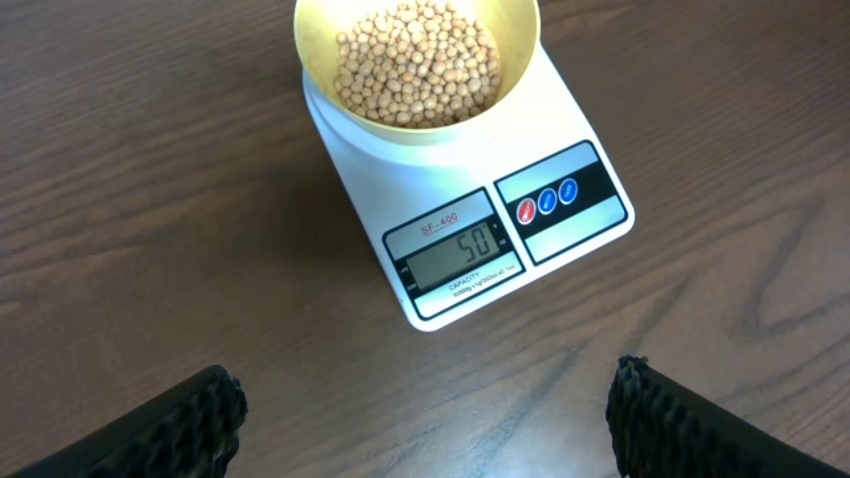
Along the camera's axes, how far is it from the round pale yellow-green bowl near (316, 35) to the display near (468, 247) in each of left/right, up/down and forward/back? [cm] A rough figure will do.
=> Right: 8 centimetres; down: 11 centimetres; forward: 3 centimetres
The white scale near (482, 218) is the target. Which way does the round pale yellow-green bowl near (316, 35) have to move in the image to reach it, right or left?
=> Right
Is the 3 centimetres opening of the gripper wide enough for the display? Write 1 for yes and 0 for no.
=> 1
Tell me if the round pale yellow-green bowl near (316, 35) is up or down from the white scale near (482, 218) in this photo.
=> Up
